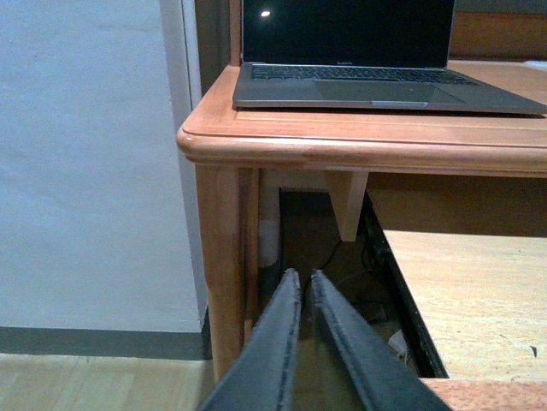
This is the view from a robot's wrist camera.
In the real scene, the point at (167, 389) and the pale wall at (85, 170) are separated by 22 in, point to point.
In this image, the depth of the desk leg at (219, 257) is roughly 13 in.
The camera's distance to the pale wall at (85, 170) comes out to 24 in.
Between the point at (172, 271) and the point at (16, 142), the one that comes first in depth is the point at (16, 142).
